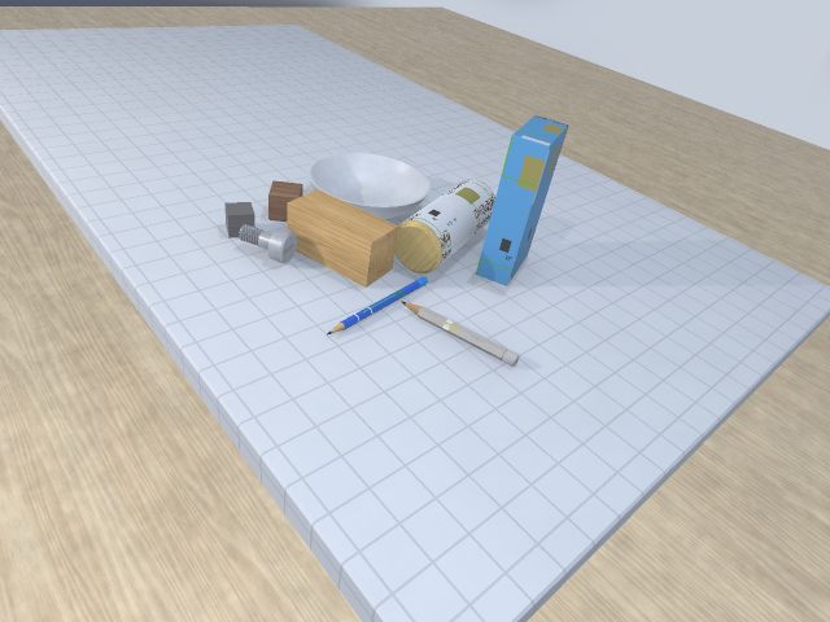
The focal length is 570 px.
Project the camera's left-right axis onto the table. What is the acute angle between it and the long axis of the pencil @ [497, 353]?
~33°
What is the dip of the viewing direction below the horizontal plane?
~37°
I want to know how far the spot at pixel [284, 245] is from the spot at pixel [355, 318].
~10.1 centimeters
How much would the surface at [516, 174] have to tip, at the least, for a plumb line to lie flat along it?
~0°
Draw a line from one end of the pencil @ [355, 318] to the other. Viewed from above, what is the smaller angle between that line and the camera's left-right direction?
~49°
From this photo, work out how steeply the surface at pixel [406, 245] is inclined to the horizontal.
~90°
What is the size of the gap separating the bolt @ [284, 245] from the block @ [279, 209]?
~4.6 centimeters
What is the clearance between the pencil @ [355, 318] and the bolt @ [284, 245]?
~9.3 centimeters
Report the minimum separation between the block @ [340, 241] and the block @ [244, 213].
~3.4 centimeters
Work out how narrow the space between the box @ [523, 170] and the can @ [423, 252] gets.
~1.7 centimeters
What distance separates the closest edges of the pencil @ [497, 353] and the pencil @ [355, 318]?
~0.5 centimeters
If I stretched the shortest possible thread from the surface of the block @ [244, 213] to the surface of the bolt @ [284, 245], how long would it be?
~1.0 centimeters
